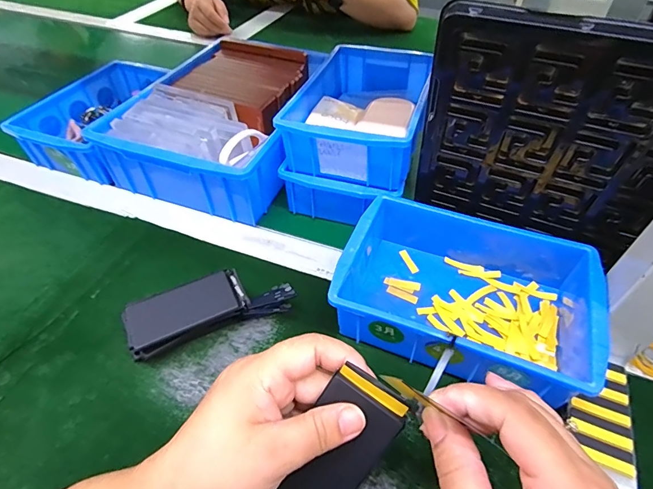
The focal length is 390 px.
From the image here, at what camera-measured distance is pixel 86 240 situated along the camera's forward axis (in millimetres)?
431

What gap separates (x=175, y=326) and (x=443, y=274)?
0.805 feet

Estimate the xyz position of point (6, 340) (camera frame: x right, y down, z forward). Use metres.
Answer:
(-0.275, 0.082, 0.351)

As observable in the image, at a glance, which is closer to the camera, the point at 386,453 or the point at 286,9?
the point at 386,453

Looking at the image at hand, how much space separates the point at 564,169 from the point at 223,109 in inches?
14.29

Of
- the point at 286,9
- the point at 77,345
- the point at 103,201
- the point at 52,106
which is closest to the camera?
the point at 77,345

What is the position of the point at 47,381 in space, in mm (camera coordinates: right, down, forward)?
(-225, 111, 330)

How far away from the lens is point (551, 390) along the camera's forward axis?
27.3 centimetres

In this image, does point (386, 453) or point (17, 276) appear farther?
point (17, 276)

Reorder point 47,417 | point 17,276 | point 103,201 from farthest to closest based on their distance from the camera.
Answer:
point 103,201, point 17,276, point 47,417

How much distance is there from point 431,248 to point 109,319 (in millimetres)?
316

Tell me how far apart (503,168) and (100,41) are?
186.9 centimetres

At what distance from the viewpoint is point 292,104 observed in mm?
400

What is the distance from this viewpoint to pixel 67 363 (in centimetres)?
34.1

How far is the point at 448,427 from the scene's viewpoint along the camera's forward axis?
18.2 cm

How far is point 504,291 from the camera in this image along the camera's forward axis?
1.194 feet

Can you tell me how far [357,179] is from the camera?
392mm

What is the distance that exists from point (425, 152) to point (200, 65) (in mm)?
379

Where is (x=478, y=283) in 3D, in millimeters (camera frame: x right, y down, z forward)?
(146, 37, 373)

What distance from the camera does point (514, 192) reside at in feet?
1.118

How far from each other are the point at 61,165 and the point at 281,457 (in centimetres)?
49.8

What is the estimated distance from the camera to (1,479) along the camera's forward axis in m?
0.283

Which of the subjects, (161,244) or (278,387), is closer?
(278,387)
